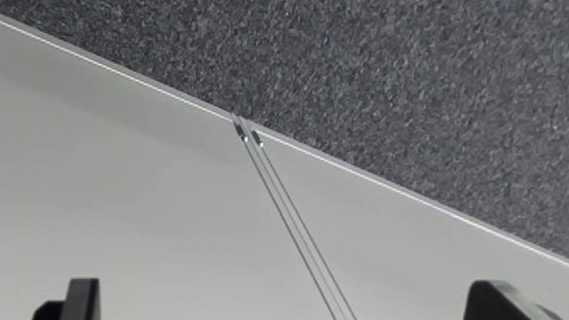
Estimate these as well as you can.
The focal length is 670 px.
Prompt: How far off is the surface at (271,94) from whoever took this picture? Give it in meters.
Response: Looks like 1.520 meters.

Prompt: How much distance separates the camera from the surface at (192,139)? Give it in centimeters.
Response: 125.7 centimeters from the camera.

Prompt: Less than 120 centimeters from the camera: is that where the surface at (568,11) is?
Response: No.

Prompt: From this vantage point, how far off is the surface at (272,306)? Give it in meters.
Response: The depth is 0.878 meters.

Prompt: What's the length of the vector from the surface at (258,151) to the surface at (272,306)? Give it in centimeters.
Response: Looks like 56.7 centimeters.

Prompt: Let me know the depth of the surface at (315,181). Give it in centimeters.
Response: I'd estimate 144.1 centimeters.

